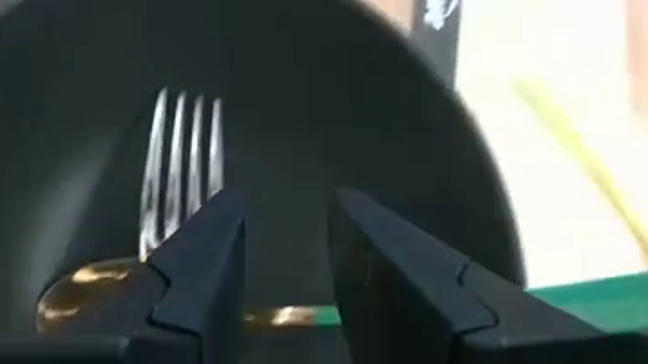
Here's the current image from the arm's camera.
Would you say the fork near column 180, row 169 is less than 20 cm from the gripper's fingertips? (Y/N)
Y
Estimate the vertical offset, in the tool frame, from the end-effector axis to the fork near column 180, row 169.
down 2.1 cm
